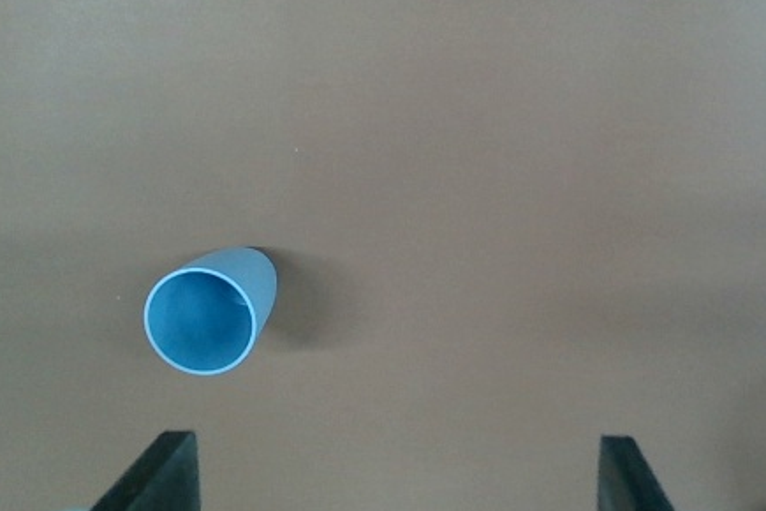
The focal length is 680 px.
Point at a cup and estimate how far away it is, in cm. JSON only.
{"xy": [208, 311], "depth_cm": 53.5}
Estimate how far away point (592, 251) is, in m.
0.560
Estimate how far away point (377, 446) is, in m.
0.598
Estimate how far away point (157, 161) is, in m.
0.552
